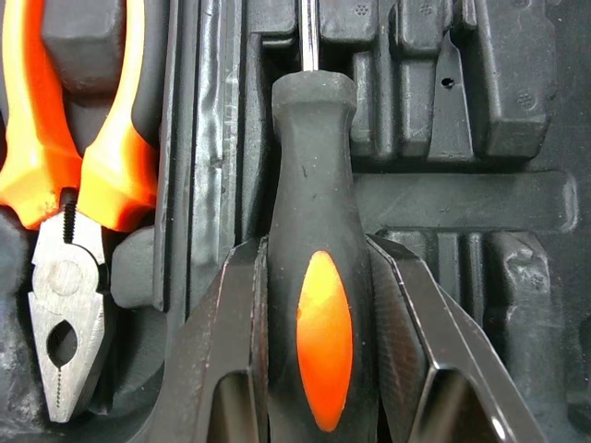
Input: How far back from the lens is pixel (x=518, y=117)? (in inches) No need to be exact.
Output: 4 inches
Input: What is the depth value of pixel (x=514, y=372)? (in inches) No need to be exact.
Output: 4 inches
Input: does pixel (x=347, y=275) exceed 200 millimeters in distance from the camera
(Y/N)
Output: N
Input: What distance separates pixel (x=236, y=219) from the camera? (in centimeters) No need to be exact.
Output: 10 centimeters
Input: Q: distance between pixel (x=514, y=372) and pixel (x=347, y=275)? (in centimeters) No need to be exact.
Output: 6 centimeters
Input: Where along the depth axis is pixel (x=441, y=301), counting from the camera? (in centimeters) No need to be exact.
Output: 7 centimeters
